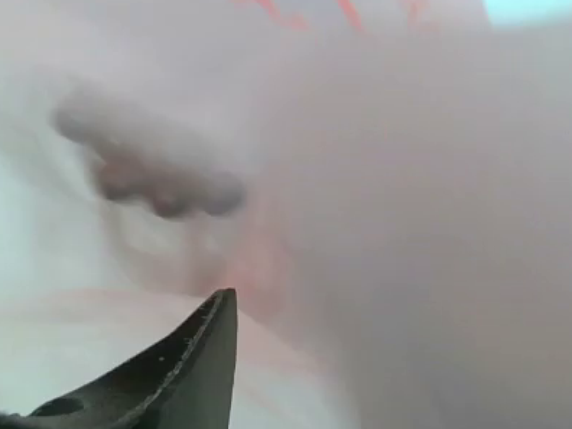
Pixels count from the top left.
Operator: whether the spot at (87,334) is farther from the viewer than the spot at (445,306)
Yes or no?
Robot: No
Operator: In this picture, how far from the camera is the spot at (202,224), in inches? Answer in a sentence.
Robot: Looking through the camera, the spot at (202,224) is about 10.1 inches away.
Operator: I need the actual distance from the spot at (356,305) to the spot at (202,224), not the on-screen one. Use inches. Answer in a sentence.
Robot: Measured in 3D, the distance from the spot at (356,305) to the spot at (202,224) is 3.3 inches.
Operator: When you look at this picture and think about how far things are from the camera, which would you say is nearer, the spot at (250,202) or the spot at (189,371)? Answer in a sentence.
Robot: Comparing how far the spot at (250,202) and the spot at (189,371) are from the camera, the nearer is the spot at (189,371).
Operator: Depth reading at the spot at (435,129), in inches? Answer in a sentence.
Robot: From the viewpoint of this photo, the spot at (435,129) is 11.2 inches away.
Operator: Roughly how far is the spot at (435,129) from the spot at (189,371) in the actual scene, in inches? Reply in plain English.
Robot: Straight-line distance, the spot at (435,129) to the spot at (189,371): 8.8 inches.
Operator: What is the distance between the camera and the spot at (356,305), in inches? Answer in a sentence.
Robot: The distance between the lens and the spot at (356,305) is 10.7 inches.
